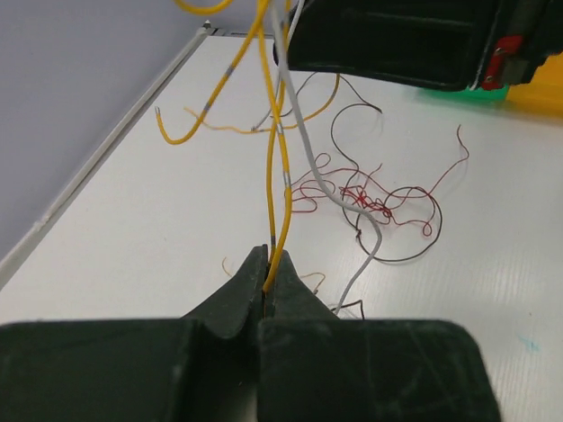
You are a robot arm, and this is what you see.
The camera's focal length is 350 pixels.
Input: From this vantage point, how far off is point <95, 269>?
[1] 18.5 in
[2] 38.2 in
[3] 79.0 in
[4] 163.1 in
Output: [1]
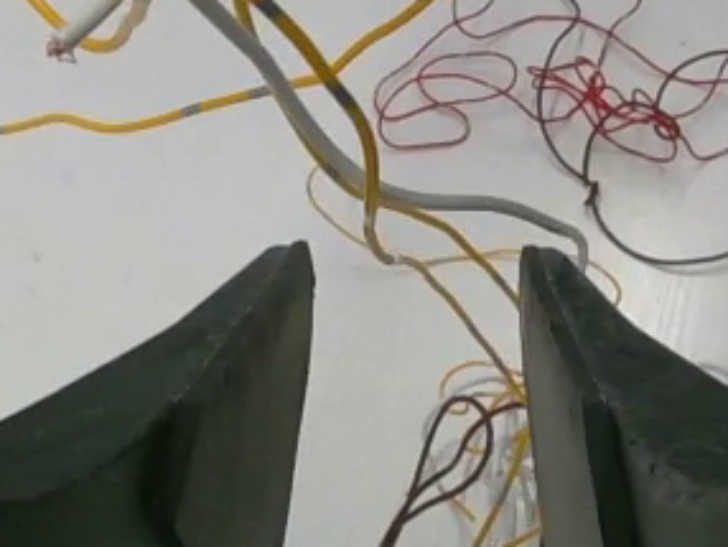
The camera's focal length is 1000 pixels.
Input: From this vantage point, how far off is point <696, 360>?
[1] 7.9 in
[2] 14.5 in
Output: [2]
